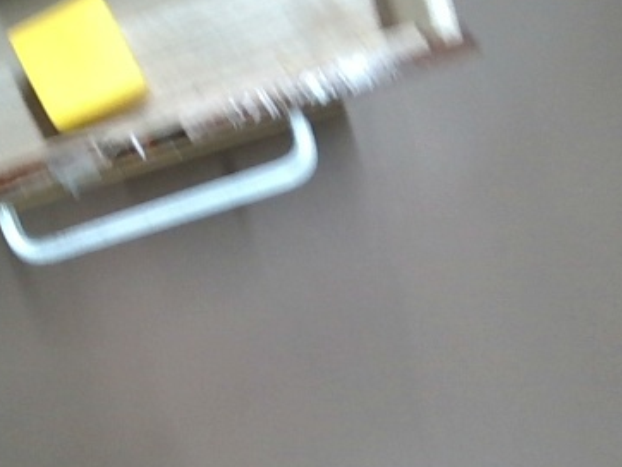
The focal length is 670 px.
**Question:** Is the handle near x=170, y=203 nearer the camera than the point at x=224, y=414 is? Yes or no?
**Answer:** Yes.

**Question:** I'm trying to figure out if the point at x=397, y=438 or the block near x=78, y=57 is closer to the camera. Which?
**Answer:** The block near x=78, y=57.

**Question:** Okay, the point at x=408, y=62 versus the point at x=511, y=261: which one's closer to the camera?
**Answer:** The point at x=408, y=62.

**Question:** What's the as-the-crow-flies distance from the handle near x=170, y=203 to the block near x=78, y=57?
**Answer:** 0.085 m.

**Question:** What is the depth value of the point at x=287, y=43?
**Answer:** 0.376 m.

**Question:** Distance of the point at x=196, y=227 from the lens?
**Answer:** 0.491 m.

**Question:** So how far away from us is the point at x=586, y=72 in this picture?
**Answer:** 0.533 m.

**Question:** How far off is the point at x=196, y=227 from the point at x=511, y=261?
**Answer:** 0.241 m.

